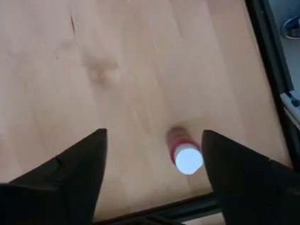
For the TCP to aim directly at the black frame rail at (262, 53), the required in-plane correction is seven inches right and zero inches up.
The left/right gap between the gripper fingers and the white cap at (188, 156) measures two inches right.
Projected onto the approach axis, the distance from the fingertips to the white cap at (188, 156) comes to four inches.
